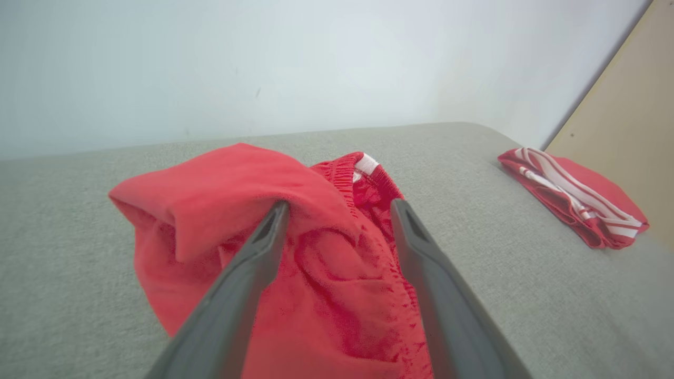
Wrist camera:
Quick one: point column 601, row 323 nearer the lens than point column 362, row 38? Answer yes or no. yes
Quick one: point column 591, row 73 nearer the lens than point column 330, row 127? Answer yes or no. no
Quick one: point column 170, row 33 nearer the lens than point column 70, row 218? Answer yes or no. no
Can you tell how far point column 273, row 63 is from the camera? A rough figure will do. 43 centimeters.
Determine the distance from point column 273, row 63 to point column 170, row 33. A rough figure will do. Around 15 centimeters.
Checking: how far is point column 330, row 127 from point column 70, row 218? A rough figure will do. Roughly 47 centimeters.
